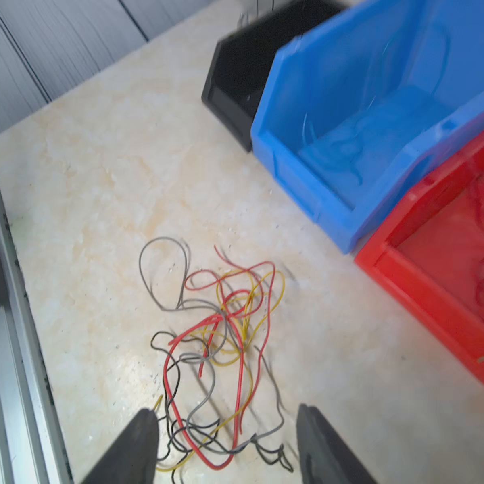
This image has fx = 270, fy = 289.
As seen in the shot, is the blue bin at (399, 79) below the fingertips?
No.
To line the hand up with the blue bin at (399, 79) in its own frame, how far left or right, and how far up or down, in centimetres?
Aligning the claw with the blue bin at (399, 79) in the end effector's frame takes 19.9 centimetres to the right and 12.1 centimetres up.
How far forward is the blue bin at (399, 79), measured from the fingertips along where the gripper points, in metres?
Around 0.314 metres to go.
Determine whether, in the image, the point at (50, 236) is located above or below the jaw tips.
In the image, the point at (50, 236) is above the jaw tips.
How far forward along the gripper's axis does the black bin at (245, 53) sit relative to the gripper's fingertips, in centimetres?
34.5 centimetres ahead.
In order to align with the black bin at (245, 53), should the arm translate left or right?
I'm going with right.
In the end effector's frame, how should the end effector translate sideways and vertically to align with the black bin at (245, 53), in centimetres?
It's 1.8 centimetres to the right and 15.0 centimetres up in the gripper's frame.
